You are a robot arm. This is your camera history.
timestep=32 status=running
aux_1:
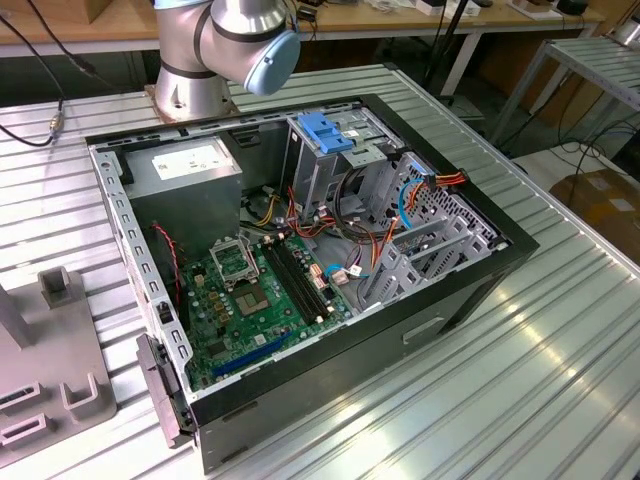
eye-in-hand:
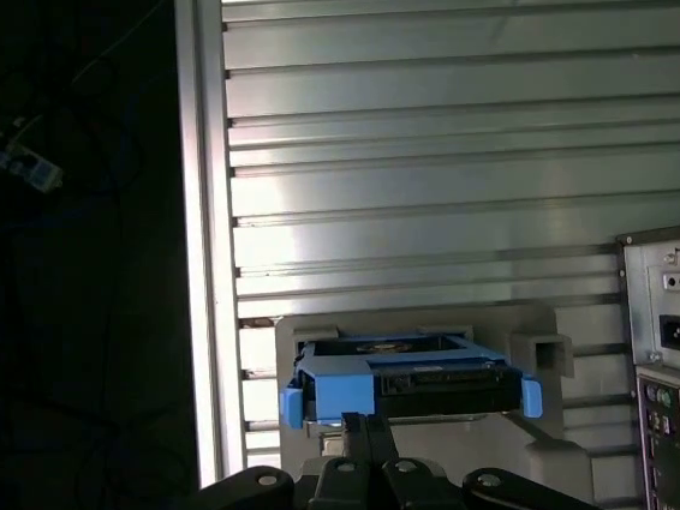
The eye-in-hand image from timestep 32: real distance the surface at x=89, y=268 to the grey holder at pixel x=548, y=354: 1150mm.
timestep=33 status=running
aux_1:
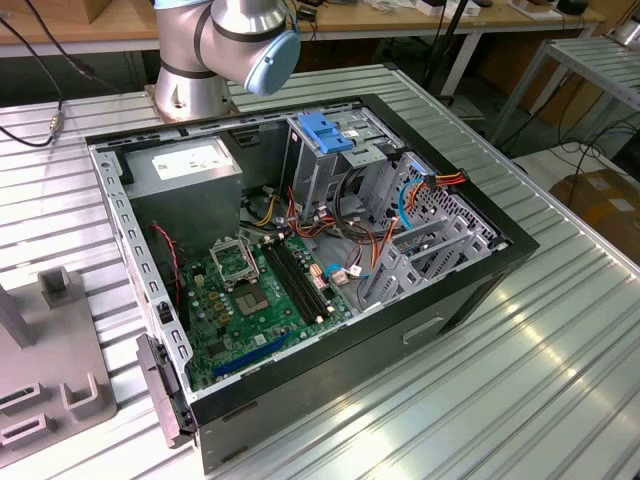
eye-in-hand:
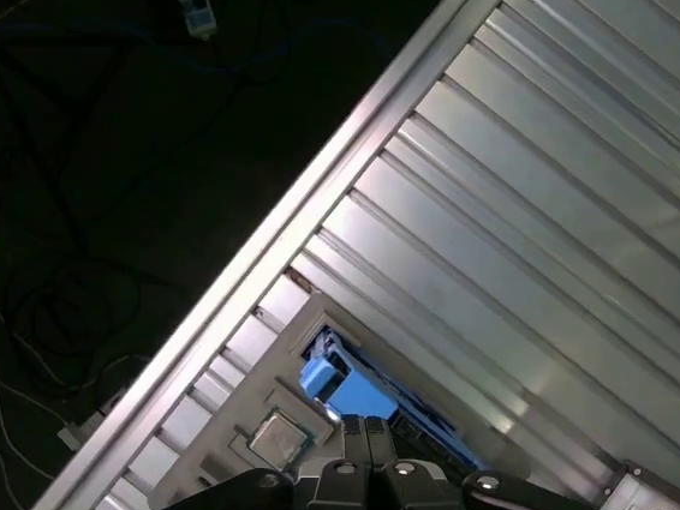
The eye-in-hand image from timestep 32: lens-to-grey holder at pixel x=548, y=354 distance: 347mm.
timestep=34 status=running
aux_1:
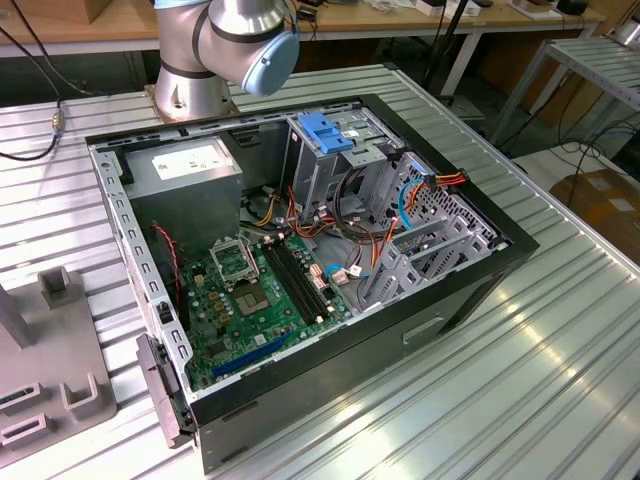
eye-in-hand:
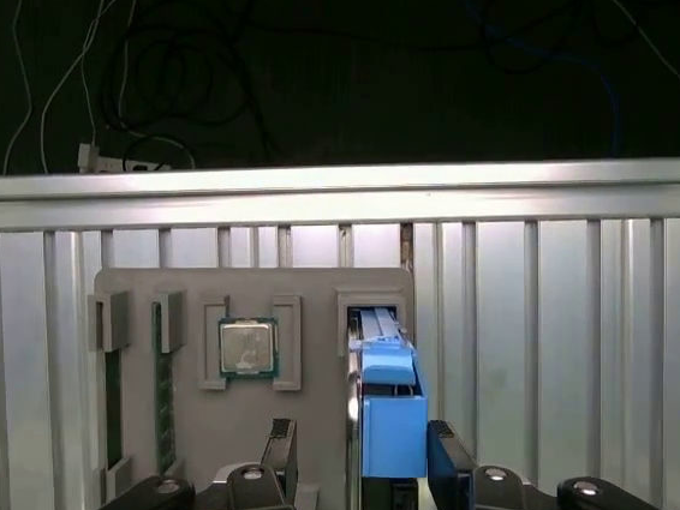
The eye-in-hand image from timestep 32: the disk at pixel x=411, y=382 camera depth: 218mm.
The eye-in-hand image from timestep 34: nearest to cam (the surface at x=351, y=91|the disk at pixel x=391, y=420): The disk at pixel x=391, y=420.
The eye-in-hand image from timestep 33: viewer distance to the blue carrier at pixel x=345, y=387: 213mm.
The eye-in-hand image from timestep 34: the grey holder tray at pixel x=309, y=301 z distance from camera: 304mm.
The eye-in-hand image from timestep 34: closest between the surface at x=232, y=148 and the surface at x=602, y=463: The surface at x=602, y=463.
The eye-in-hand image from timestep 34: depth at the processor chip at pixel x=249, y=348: 294mm.
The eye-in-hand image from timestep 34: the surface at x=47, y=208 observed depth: 316mm.
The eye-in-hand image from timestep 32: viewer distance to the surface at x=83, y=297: 1181mm.
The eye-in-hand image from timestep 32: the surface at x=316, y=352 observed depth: 295mm.
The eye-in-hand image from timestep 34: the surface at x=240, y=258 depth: 314mm.
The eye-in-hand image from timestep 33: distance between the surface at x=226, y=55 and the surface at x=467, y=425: 1140mm.
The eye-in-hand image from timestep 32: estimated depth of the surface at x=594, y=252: 381mm.
